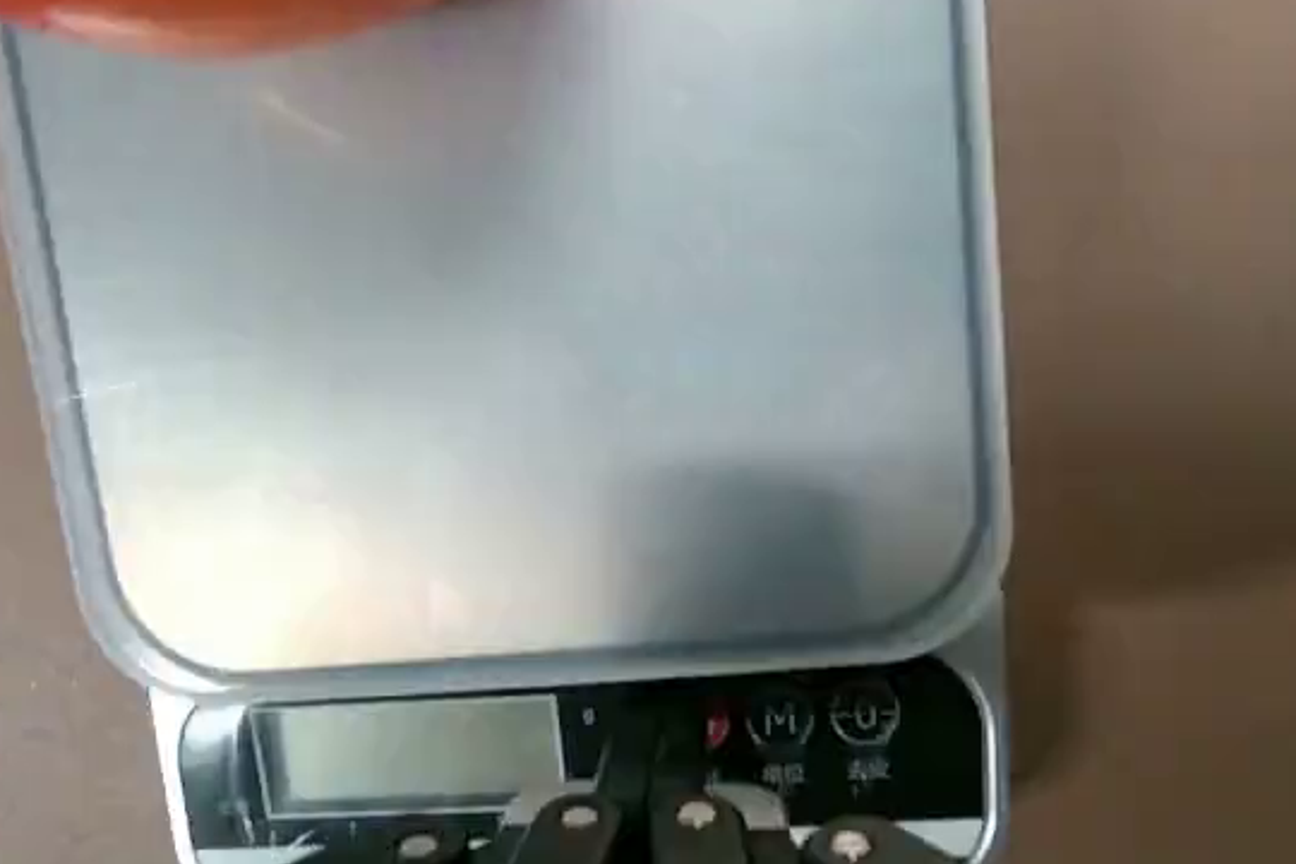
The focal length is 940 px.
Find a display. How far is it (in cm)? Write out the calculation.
Pixel: (421, 752)
Edges: (260, 762), (557, 747)
Size in pixels = √((557 − 260)² + (762 − 747)²) = 297 px
True size ≈ 5.3 cm
Depth = focal length × true size ÷ size in pixels = 940 × 5.3 ÷ 297 = 16.8 cm
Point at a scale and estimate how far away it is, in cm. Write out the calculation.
Pixel: (517, 349)
Edges: (39, 390), (1000, 345)
Size in pixels = √((1000 − 39)² + (390 − 345)²) = 962 px
True size ≈ 14.2 cm
Depth = focal length × true size ÷ size in pixels = 940 × 14.2 ÷ 962 = 13.9 cm
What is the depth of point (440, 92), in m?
0.131
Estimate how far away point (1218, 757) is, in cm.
17.7
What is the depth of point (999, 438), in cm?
13.6
